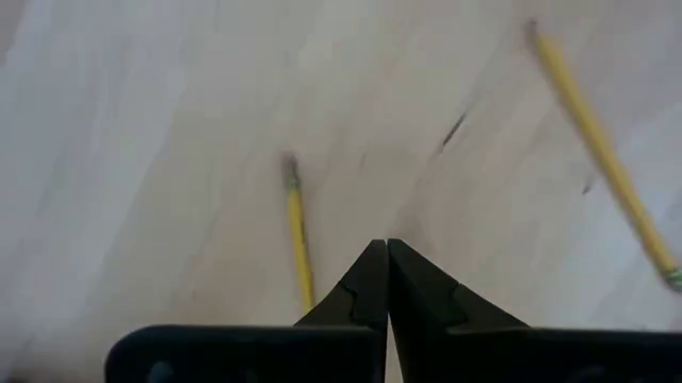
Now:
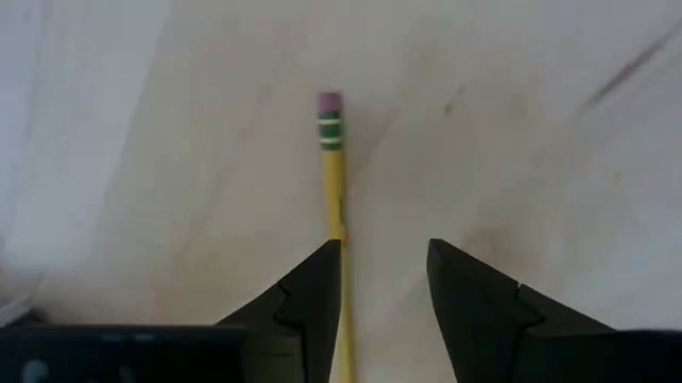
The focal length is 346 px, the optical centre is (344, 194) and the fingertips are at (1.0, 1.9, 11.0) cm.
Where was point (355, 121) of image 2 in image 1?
[305, 171]
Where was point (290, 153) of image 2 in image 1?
[262, 197]
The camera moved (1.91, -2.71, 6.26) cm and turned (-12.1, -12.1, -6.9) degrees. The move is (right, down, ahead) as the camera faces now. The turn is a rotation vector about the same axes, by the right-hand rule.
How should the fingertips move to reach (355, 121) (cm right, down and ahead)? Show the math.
Same point in image 1: (305, 171)
Lens distortion: small
With the camera's turn undone = (305, 171) rotated by (12.1, 12.1, 6.9) degrees = (386, 95)
Parallax in x = 386 - 355 = 31 px
Pixels from centre = 386 - 344 = 42 px
Depth = (focal length × move right - pixels from centre × move ahead) / parallax = (346 × 1.91 - 42 × 6.26) / 31 = (660.86 - 262.92) / 31 = 397.94 / 31 = 12.8 cm
Right of the camera = (x - centre x) × depth / focal length = (355 - 344) × 12.8 / 346 = 0.4 cm
Down from the camera = (y - centre y) × depth / focal length = (121 - 194) × 12.8 / 346 = -2.7 cm
From the fingertips = (right, down, depth) - fingertips = (0.4, -2.7, 12.8) - (1.0, 1.9, 11.0) = (-0.6, -4.6, 1.8) cm
Between the fingers? no
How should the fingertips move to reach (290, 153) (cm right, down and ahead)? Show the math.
Same point in image 1: (262, 197)
Lens distortion: small
With the camera's turn undone = (262, 197) rotated by (12.1, 12.1, 6.9) degrees = (340, 118)
Parallax in x = 340 - 290 = 50 px
Pixels from centre = 340 - 344 = -4 px
Depth = (focal length × move right - pixels from centre × move ahead) / parallax = (346 × 1.91 - (-4) × 6.26) / 50 = (660.86 - (-25.04)) / 50 = 685.9 / 50 = 13.7 cm
Right of the camera = (x - centre x) × depth / focal length = (290 - 344) × 13.7 / 346 = -2.1 cm
Down from the camera = (y - centre y) × depth / focal length = (153 - 194) × 13.7 / 346 = -1.6 cm
From the fingertips = (right, down, depth) - fingertips = (-2.1, -1.6, 13.7) - (1.0, 1.9, 11.0) = (-3.1, -3.5, 2.7) cm
Between the fingers? no
